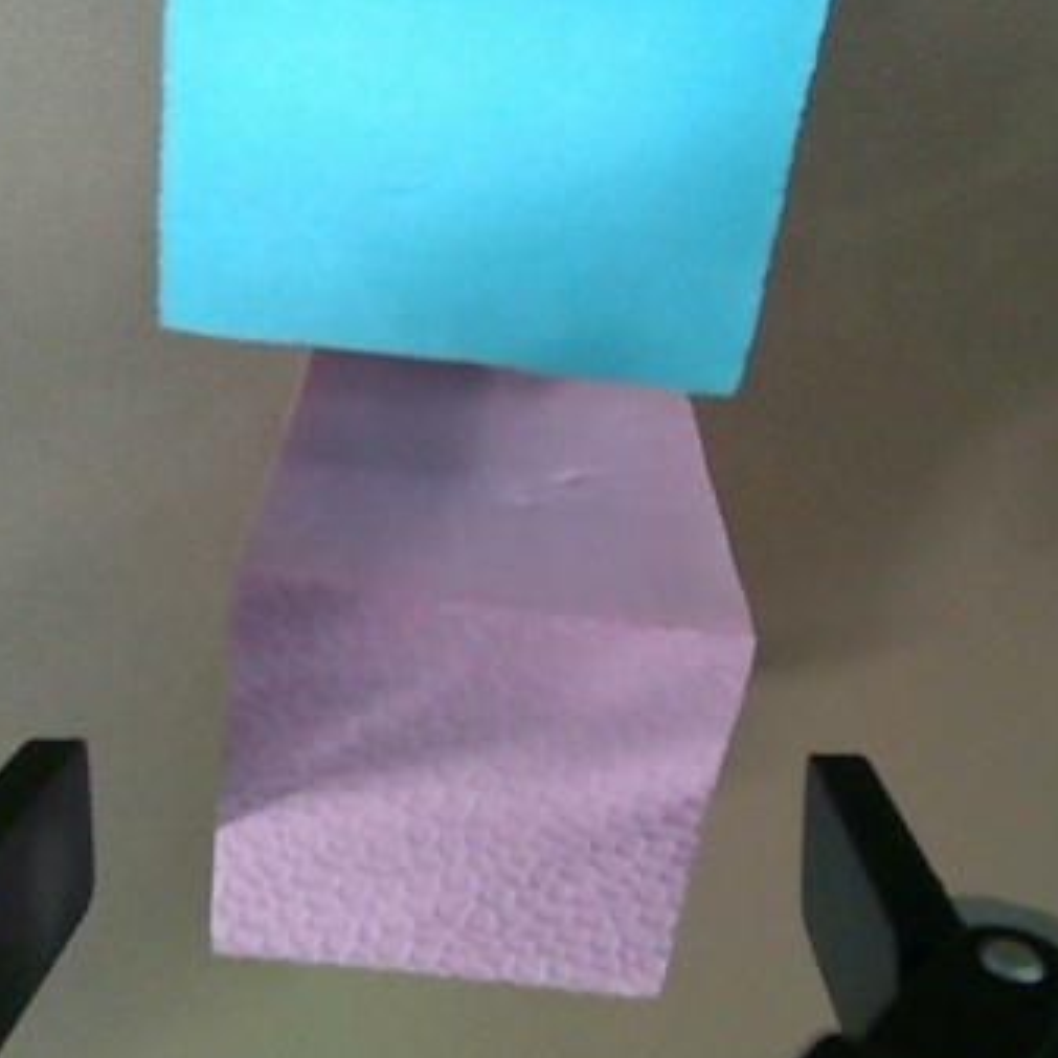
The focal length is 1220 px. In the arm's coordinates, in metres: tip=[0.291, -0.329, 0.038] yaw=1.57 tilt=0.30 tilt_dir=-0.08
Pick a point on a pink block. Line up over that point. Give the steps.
Pink block: at (481, 720)
Going straight down, the gripper lands at: (448, 812)
Gap right in the picture ≈ 0.006 m
Gap up in the picture ≈ 0.028 m
Picture right, in the arm's axes = (cos(yaw), sin(yaw)) = (cos(1.57), sin(1.57)) = (0.001, 1.000)
Picture up, in the arm's axes = (-sin(yaw), cos(yaw)) = (-1.000, 0.001)
Move = gap right * picture right + gap up * picture up = 0.006 * (0.001, 1.000) + 0.028 * (-1.000, 0.001) = (-0.028, 0.006) m
Target = tip + move = (0.291, -0.329) + (-0.028, 0.006) = (0.263, -0.323) m
Distance to move = sqrt((-0.028)^2 + 0.006^2) = 0.029 m
Lined up to begin with (within 0.02 m)? 0.029 >= 0.02, so no
